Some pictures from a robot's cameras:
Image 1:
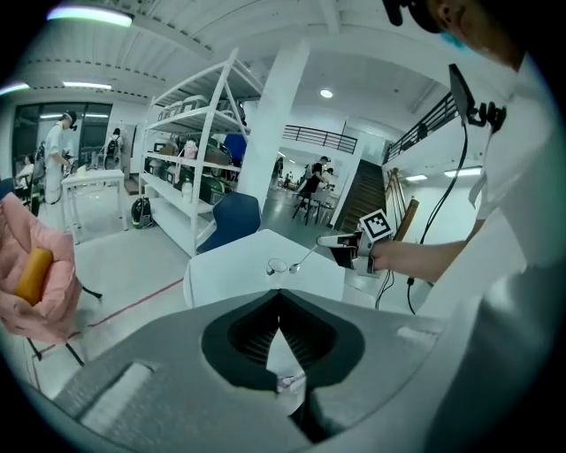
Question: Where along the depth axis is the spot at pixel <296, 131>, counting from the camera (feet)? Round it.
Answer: 20

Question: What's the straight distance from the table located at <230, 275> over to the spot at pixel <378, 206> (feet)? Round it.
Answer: 14

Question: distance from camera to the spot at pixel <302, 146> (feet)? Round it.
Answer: 19

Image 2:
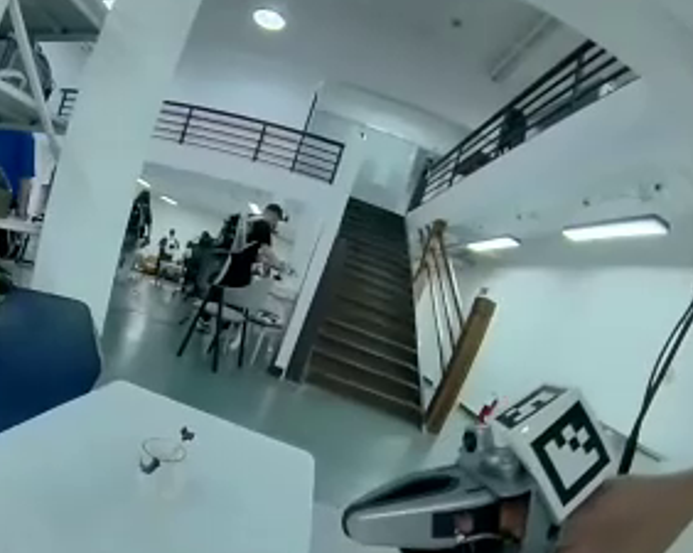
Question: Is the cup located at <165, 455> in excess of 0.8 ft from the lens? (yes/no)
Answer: Yes

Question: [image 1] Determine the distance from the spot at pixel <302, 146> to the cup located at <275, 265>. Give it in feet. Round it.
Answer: 22

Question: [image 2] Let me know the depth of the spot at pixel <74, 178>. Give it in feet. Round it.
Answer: 4

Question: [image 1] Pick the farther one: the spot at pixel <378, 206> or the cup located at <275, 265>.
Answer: spot at pixel <378, 206>

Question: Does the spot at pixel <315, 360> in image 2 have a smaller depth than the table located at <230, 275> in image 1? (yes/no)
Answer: No

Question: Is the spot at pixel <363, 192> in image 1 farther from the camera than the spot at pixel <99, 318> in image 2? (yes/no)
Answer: Yes

